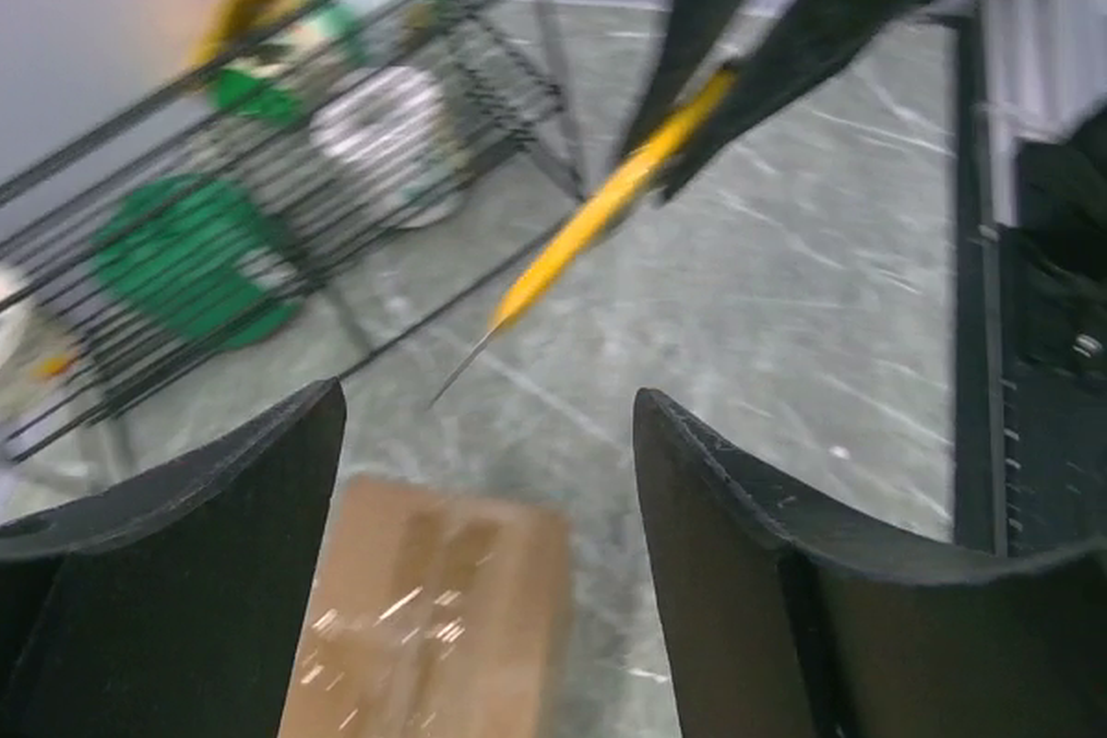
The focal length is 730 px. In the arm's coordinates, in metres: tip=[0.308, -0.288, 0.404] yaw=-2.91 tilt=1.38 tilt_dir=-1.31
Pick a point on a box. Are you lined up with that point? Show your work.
Box: pixel (432, 641)
Where the gripper would land if lowered vertically: (572, 559)
Offset right in the image ≈ -0.055 m
Offset up in the image ≈ -0.032 m
Image right, in the arm's axes = (cos(yaw), sin(yaw)) = (cos(-2.91), sin(-2.91)) = (-0.973, -0.230)
Image up, in the arm's axes = (-sin(yaw), cos(yaw)) = (0.230, -0.973)
Move = offset right × image right + offset up × image up = -0.055 × (-0.973, -0.230) + (-0.032) × (0.230, -0.973) = (0.046, 0.044) m
Goal = tip + move = (0.308, -0.288) + (0.046, 0.044) = (0.354, -0.244) m
Length of the move = √(0.046² + 0.044²) = 0.064 m
Lined up (within 0.02 m)? 0.064 ≥ 0.02, so no
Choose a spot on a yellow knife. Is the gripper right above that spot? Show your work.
Yellow knife: pixel (641, 166)
Where the gripper would land if lowered vertically: (572, 559)
Offset right in the image ≈ 0.038 m
Offset up in the image ≈ 0.092 m
Image right, in the arm's axes = (cos(yaw), sin(yaw)) = (cos(-2.91), sin(-2.91)) = (-0.973, -0.230)
Image up, in the arm's axes = (-sin(yaw), cos(yaw)) = (0.230, -0.973)
Move = offset right × image right + offset up × image up = 0.038 × (-0.973, -0.230) + 0.092 × (0.230, -0.973) = (-0.016, -0.098) m
Goal = tip + move = (0.308, -0.288) + (-0.016, -0.098) = (0.292, -0.386) m
Length of the move = √((-0.016)² + (-0.098)²) = 0.099 m
Lined up (within 0.02 m)? 0.099 ≥ 0.02, so no
